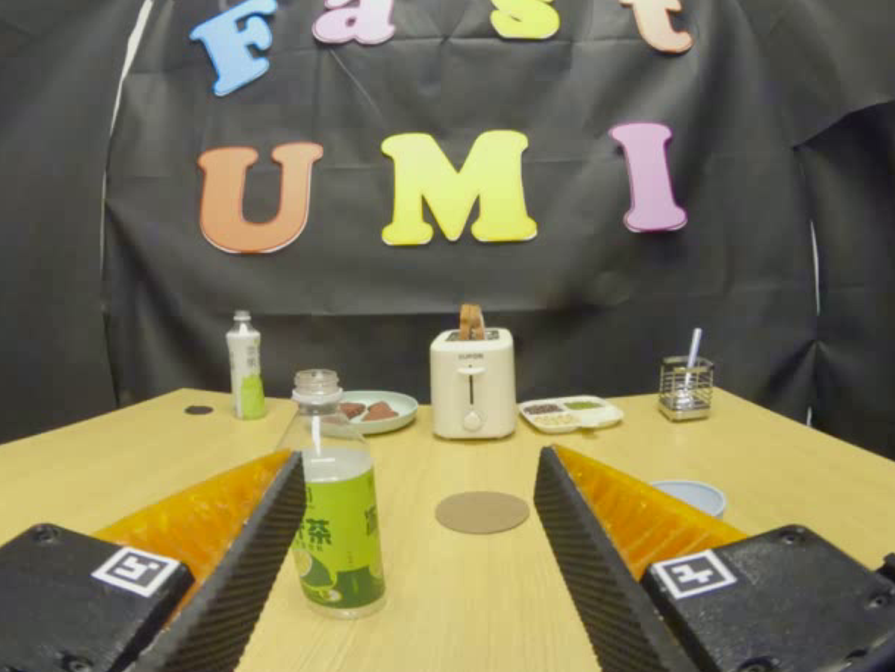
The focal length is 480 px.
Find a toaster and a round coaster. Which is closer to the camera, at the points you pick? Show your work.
Toaster: at (472, 362), depth ~ 62.7 cm
Round coaster: at (472, 512), depth ~ 39.8 cm
Depths: 39.8 < 62.7
Closer: round coaster
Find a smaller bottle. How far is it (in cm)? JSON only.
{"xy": [244, 340], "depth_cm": 72.5}
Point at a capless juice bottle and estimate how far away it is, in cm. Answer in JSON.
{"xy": [335, 546], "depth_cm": 21.9}
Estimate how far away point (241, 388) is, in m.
0.72
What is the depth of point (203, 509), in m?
0.10
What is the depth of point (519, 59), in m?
1.03
